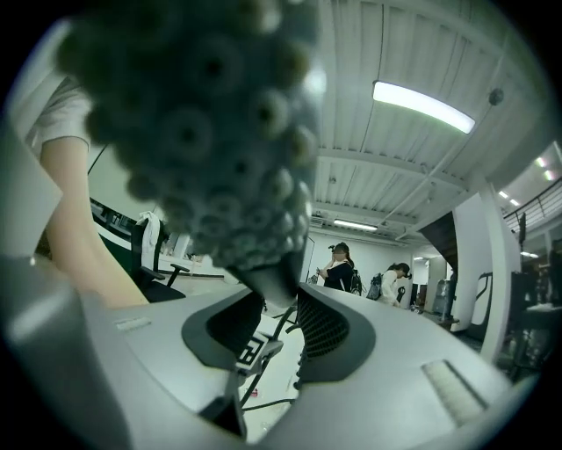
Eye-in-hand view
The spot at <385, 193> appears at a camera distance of 219.1 centimetres.
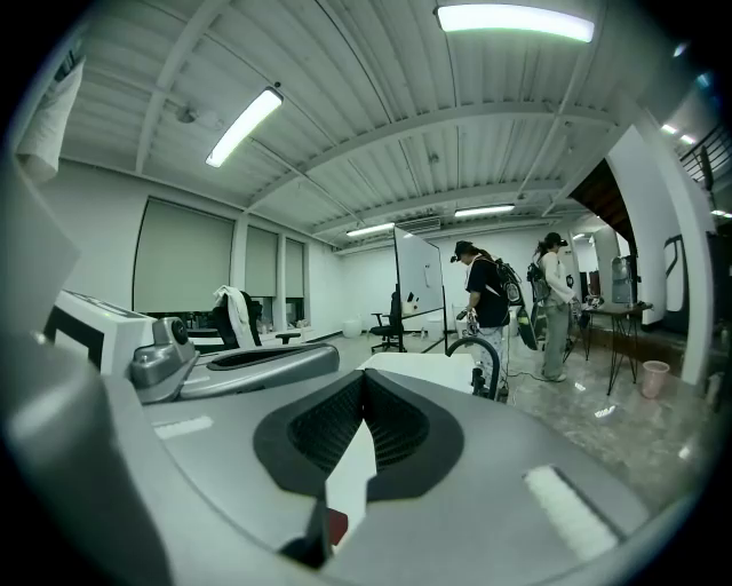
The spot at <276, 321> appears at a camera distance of 347.3 centimetres.
